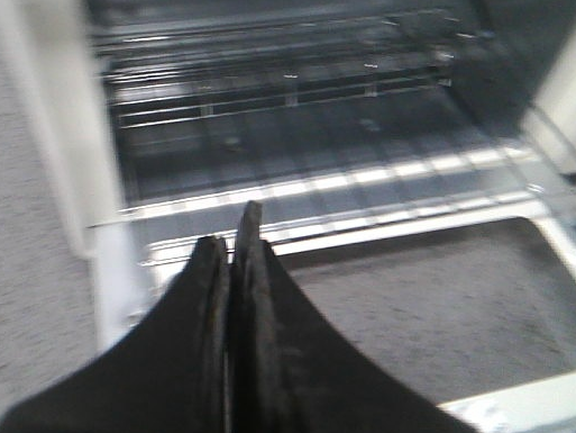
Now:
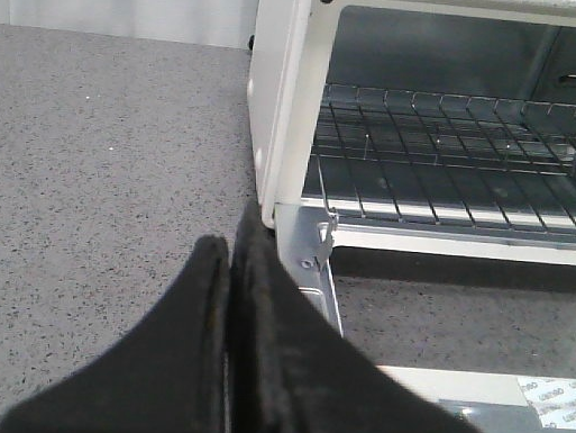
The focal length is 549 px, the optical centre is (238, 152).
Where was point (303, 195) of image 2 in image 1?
[129, 203]
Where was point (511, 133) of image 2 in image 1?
[378, 40]
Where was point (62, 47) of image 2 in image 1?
out of view
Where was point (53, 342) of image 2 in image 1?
out of view
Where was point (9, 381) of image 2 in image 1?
out of view
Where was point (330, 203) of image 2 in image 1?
[160, 208]
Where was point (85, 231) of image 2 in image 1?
out of view
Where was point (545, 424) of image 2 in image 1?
out of view
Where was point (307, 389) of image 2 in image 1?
on the gripper
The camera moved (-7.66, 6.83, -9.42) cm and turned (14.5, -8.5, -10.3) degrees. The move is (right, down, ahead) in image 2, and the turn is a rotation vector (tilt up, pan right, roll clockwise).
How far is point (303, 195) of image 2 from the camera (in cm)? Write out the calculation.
Match in image 1: (129, 203)
Lens distortion: small
With the camera's turn undone = (129, 203) rotated by (-14.5, 8.5, 10.3) degrees = (188, 332)
Disparity in y = 332 - 195 = 137 px
Pixels from centre = 332 - 152 = 180 px
Depth = (focal length · move down - pixels from centre · move ahead) / disparity = (549 · 6.83 - 180 · (-9.42)) / 137 = (3749.67 - (-1695.6)) / 137 = 5445.27 / 137 = 39.7 cm
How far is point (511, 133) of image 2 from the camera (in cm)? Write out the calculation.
Match in image 1: (378, 40)
Lens distortion: small
With the camera's turn undone = (378, 40) rotated by (-14.5, 8.5, 10.3) degrees = (472, 213)
Disparity in y = 213 - 133 = 80 px
Pixels from centre = 213 - 152 = 61 px
Depth = (focal length · move down - pixels from centre · move ahead) / disparity = (549 · 6.83 - 61 · (-9.42)) / 80 = (3749.67 - (-574.62)) / 80 = 4324.29 / 80 = 54.1 cm
